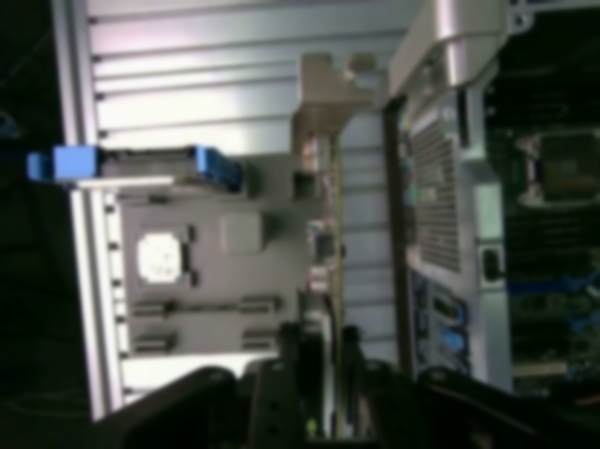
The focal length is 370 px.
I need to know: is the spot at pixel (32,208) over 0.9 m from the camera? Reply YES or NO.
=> YES
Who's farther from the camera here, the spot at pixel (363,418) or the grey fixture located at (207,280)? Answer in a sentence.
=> When the spot at pixel (363,418) and the grey fixture located at (207,280) are compared by camera distance, the farther is the grey fixture located at (207,280).
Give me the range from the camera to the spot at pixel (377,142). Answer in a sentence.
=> The camera sees the spot at pixel (377,142) at a depth of 0.383 m.
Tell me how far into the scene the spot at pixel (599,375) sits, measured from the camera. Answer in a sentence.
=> The spot at pixel (599,375) sits 0.374 m from the camera.
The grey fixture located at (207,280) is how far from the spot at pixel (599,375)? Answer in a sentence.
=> The Euclidean distance from the spot at pixel (599,375) to the grey fixture located at (207,280) measures 0.415 m.
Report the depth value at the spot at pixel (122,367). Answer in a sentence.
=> The spot at pixel (122,367) sits 0.400 m from the camera.
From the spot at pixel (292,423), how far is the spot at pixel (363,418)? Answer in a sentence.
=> The segment joining the spot at pixel (292,423) and the spot at pixel (363,418) has a length of 0.023 m.
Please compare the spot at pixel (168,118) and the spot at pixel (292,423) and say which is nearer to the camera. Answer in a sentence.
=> Of the spot at pixel (292,423) and the spot at pixel (168,118), the one nearer the lens is the spot at pixel (292,423).
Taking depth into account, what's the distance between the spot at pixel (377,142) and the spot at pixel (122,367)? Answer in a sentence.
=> The spot at pixel (377,142) and the spot at pixel (122,367) sit about 0.367 m from each other.
